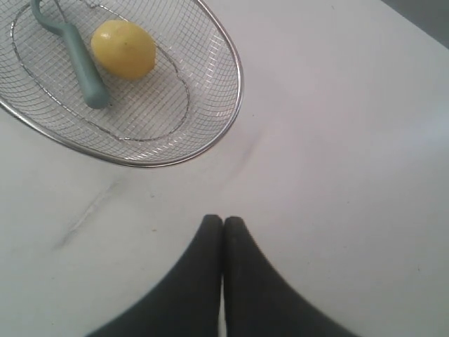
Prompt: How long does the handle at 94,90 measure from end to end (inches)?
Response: 3.9 in

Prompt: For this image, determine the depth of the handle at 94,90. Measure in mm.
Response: 352 mm

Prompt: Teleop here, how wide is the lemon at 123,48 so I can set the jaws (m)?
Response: 0.063 m

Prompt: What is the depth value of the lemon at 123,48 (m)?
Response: 0.345 m

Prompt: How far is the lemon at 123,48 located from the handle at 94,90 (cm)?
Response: 5.2 cm

